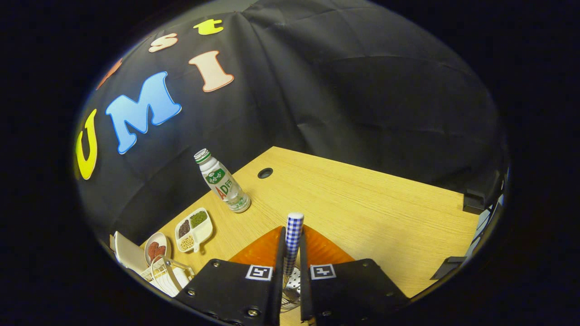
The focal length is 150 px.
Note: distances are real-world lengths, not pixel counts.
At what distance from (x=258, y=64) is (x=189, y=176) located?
0.76m

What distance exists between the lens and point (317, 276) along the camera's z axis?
60 millimetres

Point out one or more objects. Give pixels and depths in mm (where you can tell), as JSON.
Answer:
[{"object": "dish rack", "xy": [165, 274]}, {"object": "perforated metal basket", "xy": [292, 285]}, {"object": "divided bean dish", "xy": [195, 229], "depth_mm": 310}, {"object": "drink bottle", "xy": [221, 186], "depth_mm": 292}, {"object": "orange plate", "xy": [324, 251], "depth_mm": 92}, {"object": "spoon", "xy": [293, 238], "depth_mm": 109}]

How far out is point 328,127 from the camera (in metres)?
0.70

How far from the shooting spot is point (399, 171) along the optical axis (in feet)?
1.90

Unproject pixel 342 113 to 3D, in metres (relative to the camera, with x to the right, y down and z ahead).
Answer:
(0.225, -0.291, 0.615)

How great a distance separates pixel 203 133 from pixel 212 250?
0.54 meters

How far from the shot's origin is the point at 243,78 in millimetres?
596

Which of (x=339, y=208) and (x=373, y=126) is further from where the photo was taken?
(x=373, y=126)

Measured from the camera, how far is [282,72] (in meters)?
0.62

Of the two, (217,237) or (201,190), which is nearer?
(217,237)

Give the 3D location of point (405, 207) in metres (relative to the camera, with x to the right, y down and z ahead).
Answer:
(0.213, 0.085, 0.216)

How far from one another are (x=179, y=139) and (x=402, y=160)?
3.223ft

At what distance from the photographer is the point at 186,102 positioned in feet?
1.51

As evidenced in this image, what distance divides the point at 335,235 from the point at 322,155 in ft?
2.13

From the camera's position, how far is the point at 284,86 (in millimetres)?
680

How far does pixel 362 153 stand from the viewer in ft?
2.23

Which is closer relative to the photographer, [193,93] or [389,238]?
[389,238]
